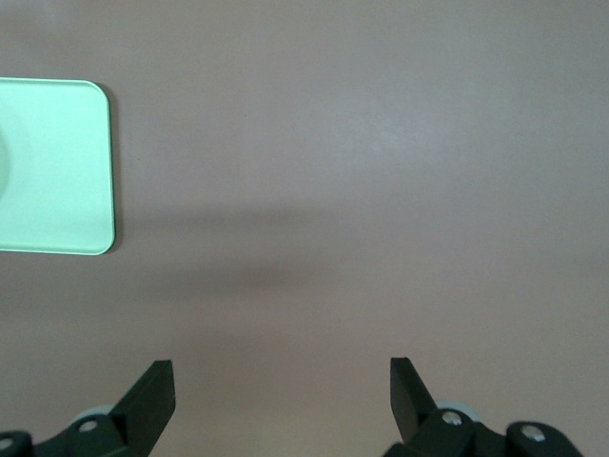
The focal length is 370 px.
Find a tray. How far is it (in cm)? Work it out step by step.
Position in the image: (55, 159)
Edge pixels: (57, 80), (57, 252)
Apparent size = 252 - 80 = 172 px
Physical size ≈ 26.9 cm
Depth = focal length · physical size / apparent size = 370 · 26.9 / 172 = 57.9 cm
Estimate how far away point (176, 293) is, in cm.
60.3
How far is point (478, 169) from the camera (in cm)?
54.2
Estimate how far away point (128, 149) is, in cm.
56.4
